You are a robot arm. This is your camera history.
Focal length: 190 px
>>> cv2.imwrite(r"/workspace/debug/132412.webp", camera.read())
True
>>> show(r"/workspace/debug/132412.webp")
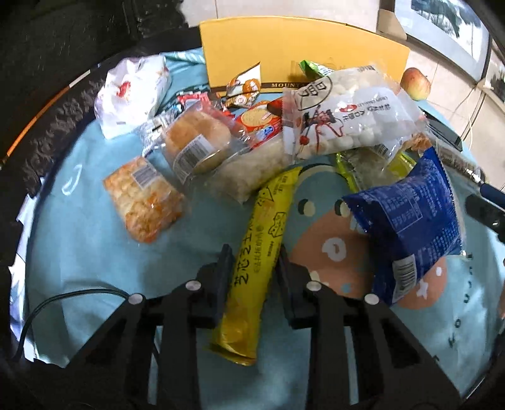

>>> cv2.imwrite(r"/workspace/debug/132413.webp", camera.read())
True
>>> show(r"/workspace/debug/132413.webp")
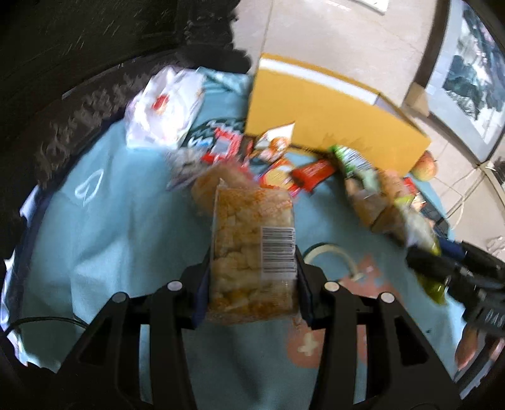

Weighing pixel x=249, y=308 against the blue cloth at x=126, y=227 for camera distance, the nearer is pixel x=249, y=308.
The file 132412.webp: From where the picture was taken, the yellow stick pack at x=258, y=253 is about 99 mm away.
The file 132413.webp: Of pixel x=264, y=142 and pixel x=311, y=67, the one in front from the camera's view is pixel x=264, y=142.
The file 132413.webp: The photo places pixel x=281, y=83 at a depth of 208 mm.
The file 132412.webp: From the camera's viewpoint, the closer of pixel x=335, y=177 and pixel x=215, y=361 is pixel x=215, y=361.
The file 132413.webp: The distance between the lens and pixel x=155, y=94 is 214 mm.
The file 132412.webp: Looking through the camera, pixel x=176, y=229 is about 140 mm away.
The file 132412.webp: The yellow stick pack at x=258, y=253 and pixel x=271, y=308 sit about 40 mm from each other.
